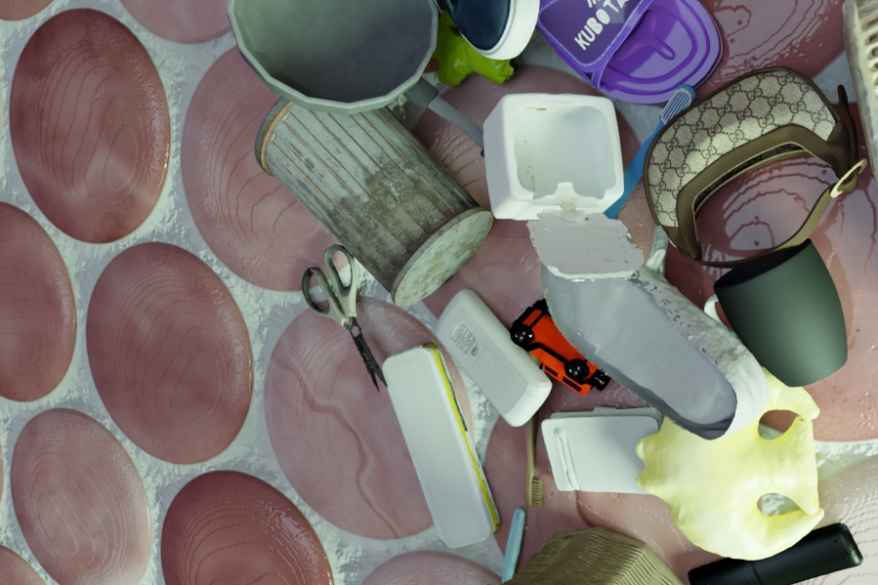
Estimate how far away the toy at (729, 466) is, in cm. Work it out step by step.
Edges: (636, 479), (818, 477)
Real span ≈ 15.5 cm
Apparent span = √((818 − 636)² + (479 − 477)²) = 182 px
Focal length ≈ 900 px
Distance from the camera = focal length × real span ÷ apparent span = 900 × 15.5 ÷ 182 = 76.6 cm
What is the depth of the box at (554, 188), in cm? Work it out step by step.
Edges: (567, 94), (567, 279)
Real span ≈ 15.3 cm
Apparent span = 279 − 94 = 185 px
Distance from the camera = focal length × real span ÷ apparent span = 900 × 15.3 ÷ 185 = 74.4 cm
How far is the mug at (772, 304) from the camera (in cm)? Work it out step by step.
Edges: (759, 258), (813, 383)
Real span ≈ 11.1 cm
Apparent span = √((813 − 759)² + (383 − 258)²) = 136 px
Distance from the camera = focal length × real span ÷ apparent span = 900 × 11.1 ÷ 136 = 73.5 cm
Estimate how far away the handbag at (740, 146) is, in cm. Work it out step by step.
Edges: (648, 202), (857, 133)
Real span ≈ 17.2 cm
Apparent span = √((857 − 648)² + (202 − 133)²) = 220 px
Distance from the camera = focal length × real span ÷ apparent span = 900 × 17.2 ÷ 220 = 70.4 cm
